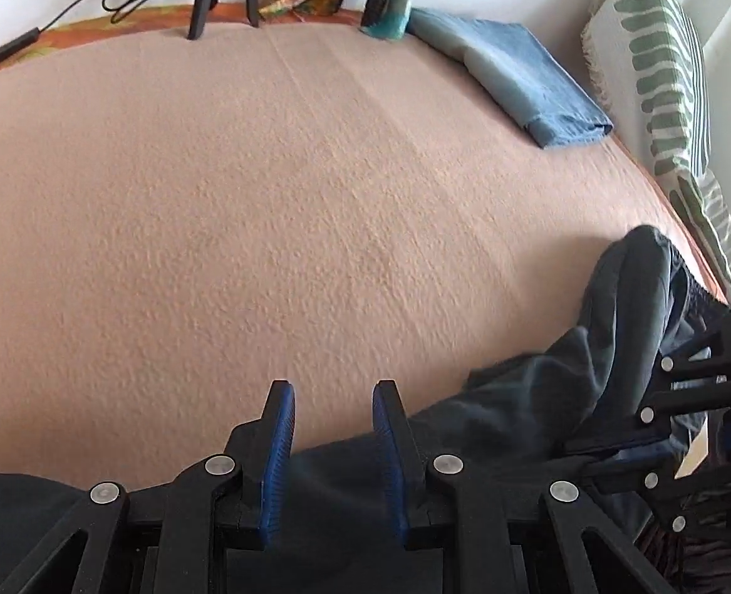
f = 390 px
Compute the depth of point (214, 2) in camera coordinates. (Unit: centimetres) About 32.4 cm from the camera.
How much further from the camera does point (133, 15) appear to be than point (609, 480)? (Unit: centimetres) It's 15.6 cm farther away.
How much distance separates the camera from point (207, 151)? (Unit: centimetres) Approximately 21.5 cm.
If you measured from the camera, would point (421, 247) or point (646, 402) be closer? point (646, 402)
